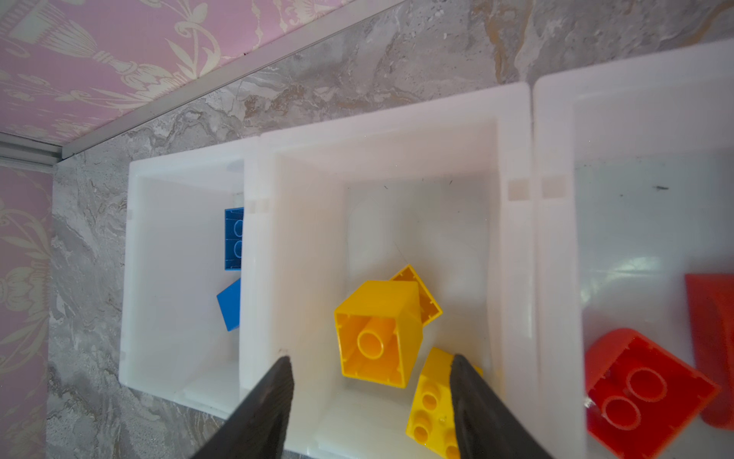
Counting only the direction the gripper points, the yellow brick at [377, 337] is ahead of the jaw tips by 20mm.
